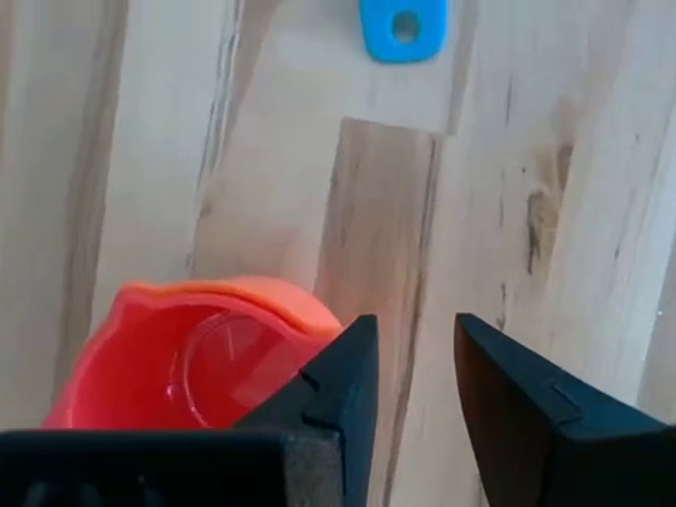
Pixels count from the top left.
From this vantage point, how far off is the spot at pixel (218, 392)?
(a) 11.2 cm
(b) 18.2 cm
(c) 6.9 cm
b
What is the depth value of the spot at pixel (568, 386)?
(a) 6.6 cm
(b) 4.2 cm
a
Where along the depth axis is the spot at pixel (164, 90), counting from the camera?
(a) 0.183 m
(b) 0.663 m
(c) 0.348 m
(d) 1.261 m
a
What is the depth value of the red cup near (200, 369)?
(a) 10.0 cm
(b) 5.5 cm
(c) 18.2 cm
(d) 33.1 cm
c
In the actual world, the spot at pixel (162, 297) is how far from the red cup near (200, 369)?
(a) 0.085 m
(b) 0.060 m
b
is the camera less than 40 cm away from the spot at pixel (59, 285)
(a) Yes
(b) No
a
